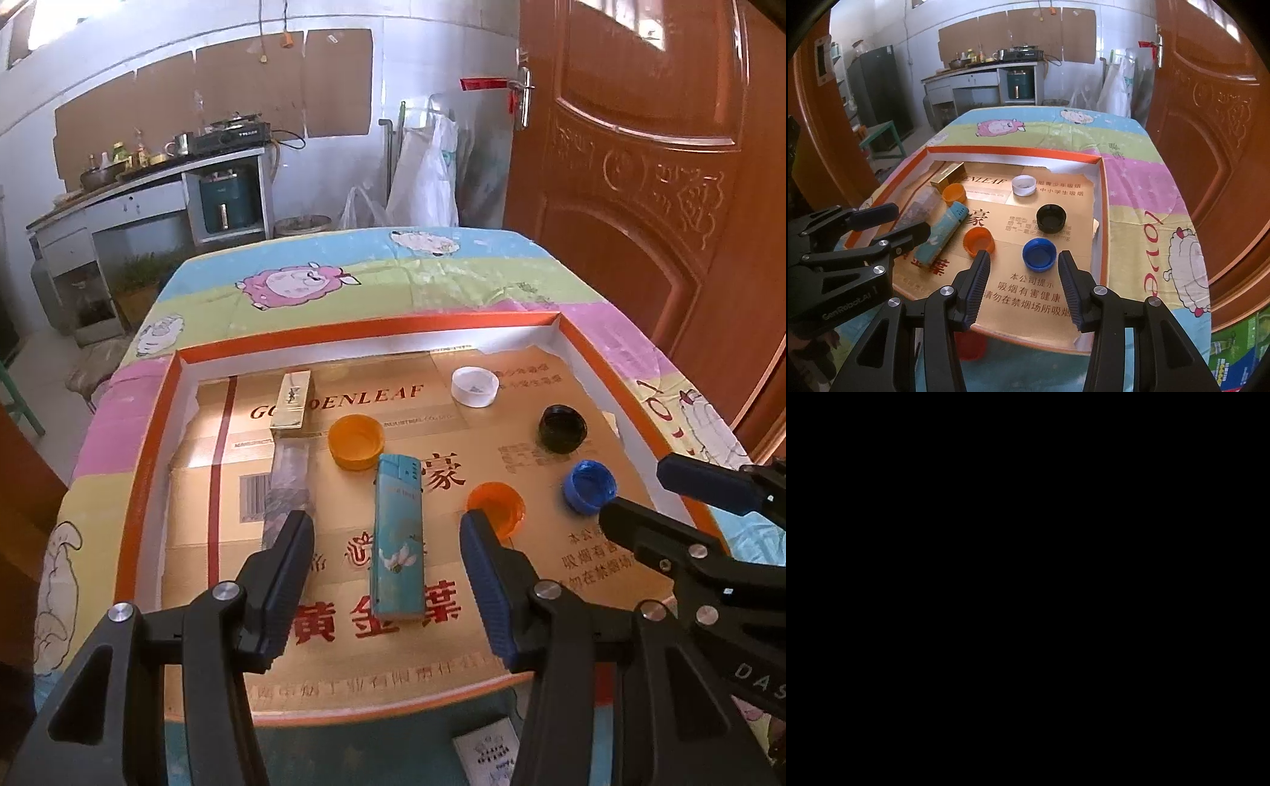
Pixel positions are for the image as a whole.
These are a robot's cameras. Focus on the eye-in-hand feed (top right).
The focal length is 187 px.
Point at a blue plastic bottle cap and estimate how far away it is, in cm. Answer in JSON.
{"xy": [1040, 253], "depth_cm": 16.6}
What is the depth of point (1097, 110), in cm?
126.8
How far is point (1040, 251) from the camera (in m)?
0.17
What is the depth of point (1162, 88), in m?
0.55
